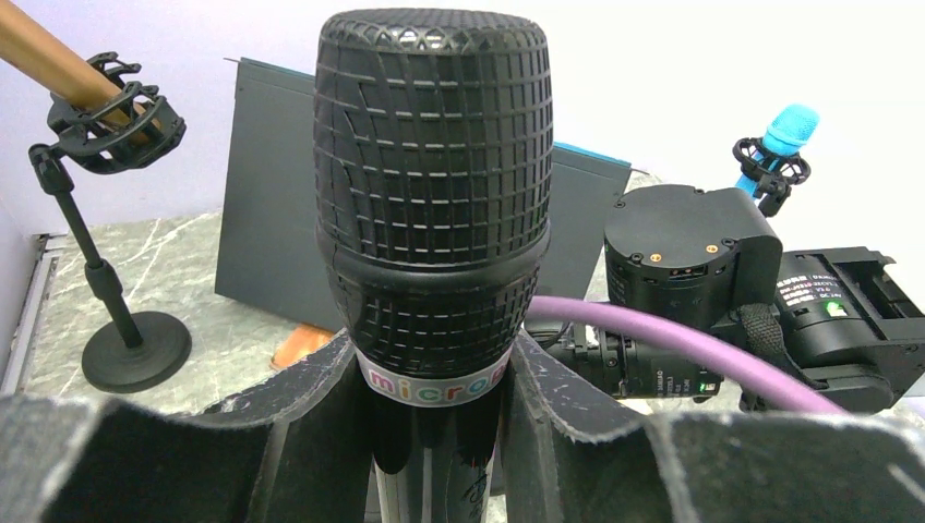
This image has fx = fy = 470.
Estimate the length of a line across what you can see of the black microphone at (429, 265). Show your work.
Real size ≈ 3.8 cm
Endpoints: (325, 265), (540, 265)
Apparent size = 540 − 325 = 215 px
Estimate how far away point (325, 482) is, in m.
0.077
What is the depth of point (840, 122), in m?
0.744
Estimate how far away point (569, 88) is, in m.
0.854
